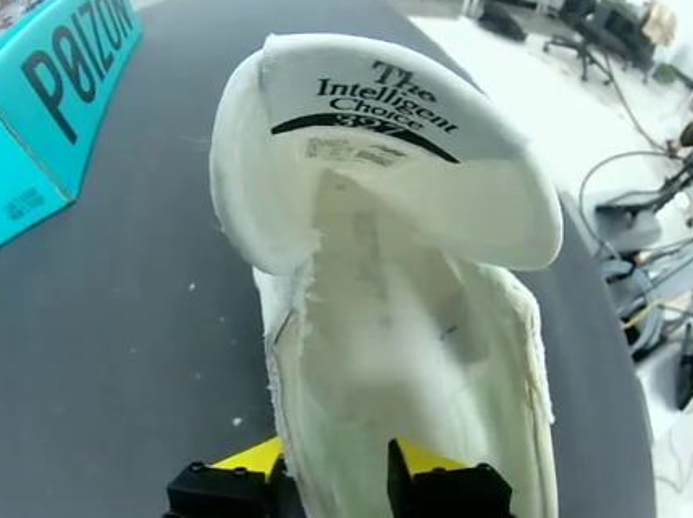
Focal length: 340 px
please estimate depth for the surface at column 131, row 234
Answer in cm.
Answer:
around 21.0 cm
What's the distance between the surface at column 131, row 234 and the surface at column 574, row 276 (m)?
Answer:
around 0.317 m
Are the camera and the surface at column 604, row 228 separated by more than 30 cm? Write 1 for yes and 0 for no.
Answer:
1
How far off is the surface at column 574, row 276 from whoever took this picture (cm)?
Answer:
around 20.6 cm
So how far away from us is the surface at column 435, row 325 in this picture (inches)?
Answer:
around 6.2 in
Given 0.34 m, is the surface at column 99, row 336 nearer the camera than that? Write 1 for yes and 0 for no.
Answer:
1
